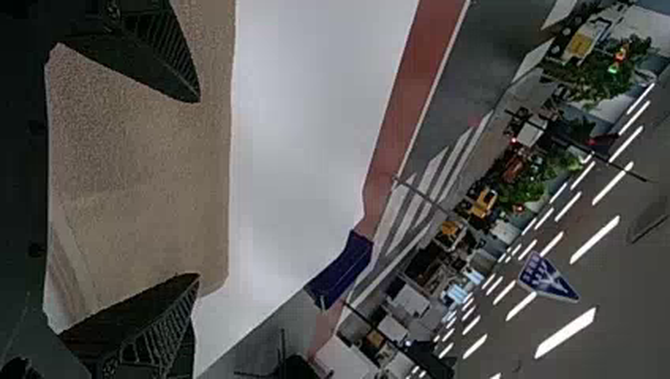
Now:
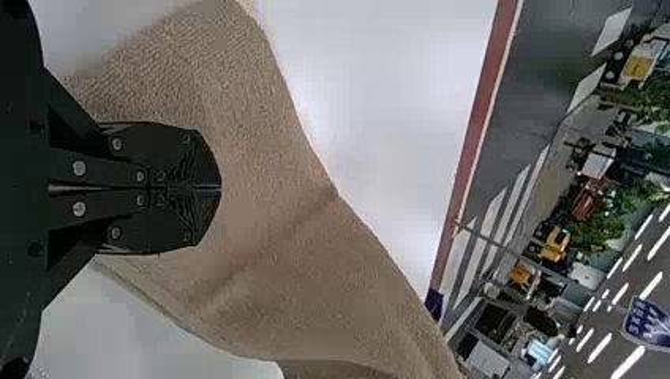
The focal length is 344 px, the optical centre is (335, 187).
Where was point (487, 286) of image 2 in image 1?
[419, 237]
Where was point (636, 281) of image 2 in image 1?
[542, 239]
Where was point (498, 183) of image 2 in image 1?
[440, 143]
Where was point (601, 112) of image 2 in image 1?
[541, 85]
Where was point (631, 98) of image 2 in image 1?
[568, 74]
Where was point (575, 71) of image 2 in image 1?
[524, 44]
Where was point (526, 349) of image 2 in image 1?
[446, 292]
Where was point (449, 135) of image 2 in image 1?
[368, 108]
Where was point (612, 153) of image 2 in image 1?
[543, 125]
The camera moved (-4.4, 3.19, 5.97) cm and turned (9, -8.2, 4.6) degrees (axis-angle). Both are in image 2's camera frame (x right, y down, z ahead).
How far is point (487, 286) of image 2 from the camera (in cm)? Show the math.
Match in image 1: (419, 237)
Lens distortion: small
With the camera's turn undone = (419, 237) rotated by (-9, 8.2, -4.6) degrees = (484, 288)
Parallax in x = 484 - 487 = -3 px, too small to triangulate
Depth by eye ~ 690.1 cm
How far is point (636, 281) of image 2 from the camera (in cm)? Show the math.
Match in image 1: (542, 239)
Lens distortion: small
With the camera's turn undone = (542, 239) rotated by (-9, 8.2, -4.6) degrees = (632, 283)
Parallax in x = 632 - 636 = -4 px, too small to triangulate
Depth by eye ~ 740.9 cm
